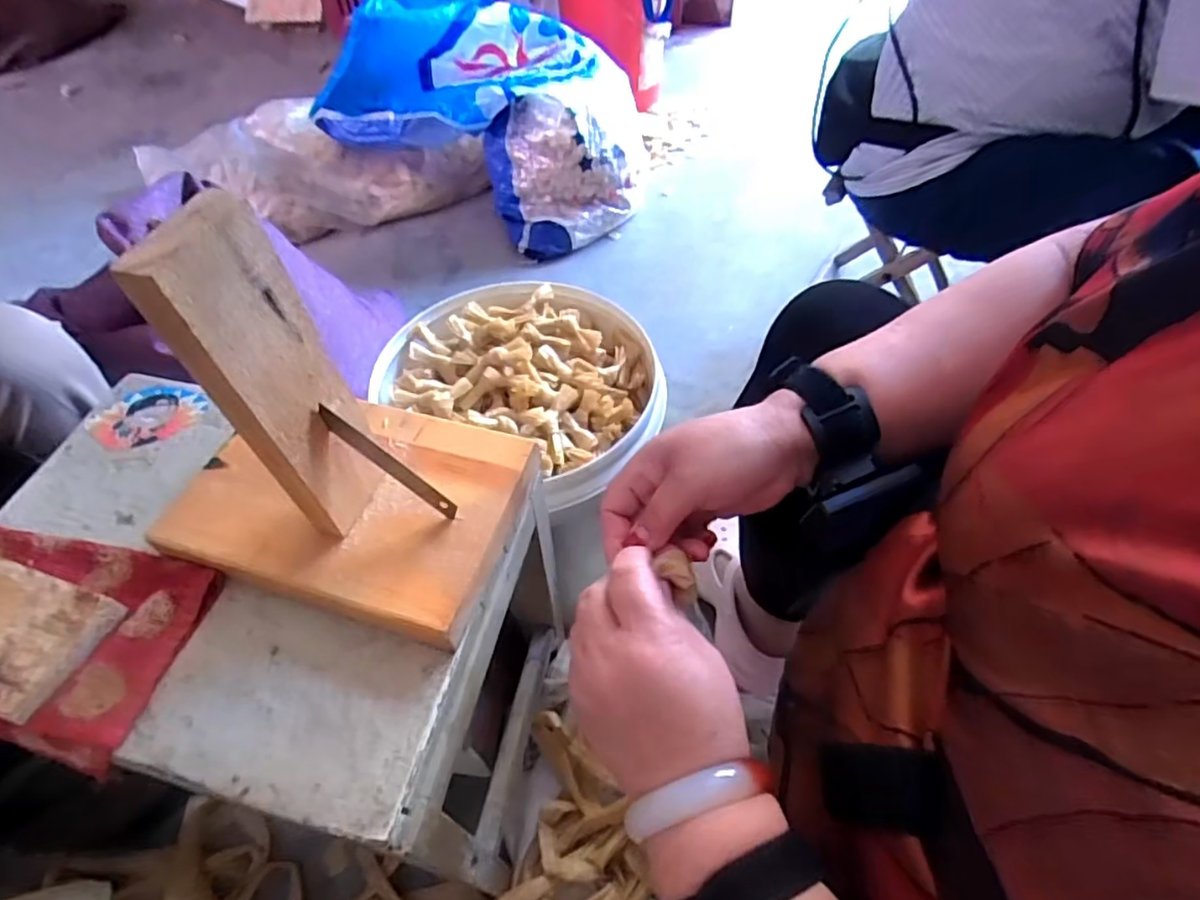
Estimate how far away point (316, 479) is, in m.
0.265
